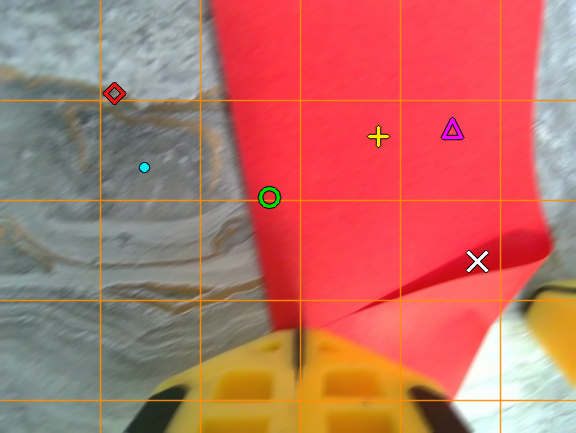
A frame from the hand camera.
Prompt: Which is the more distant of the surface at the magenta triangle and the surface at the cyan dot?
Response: Given the surface at the magenta triangle and the surface at the cyan dot, the farther one from the lens is the surface at the magenta triangle.

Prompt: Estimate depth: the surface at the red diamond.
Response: The surface at the red diamond appears at a camera distance of 65 mm.

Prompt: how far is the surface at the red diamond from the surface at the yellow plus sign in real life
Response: Between the surface at the yellow plus sign and the surface at the red diamond, the distance is 60 mm.

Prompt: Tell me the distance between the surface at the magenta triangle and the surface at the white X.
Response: The real-world distance between the surface at the magenta triangle and the surface at the white X is approximately 44 mm.

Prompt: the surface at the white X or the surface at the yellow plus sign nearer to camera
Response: When the surface at the white X and the surface at the yellow plus sign are compared by distance to the camera, the closer is the surface at the yellow plus sign.

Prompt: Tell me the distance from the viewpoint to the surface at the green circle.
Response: Seen from the camera, the surface at the green circle lies at a depth of 81 mm.

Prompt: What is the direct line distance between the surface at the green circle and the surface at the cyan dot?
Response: A string stretched from the surface at the green circle to the surface at the cyan dot would measure 27 mm.

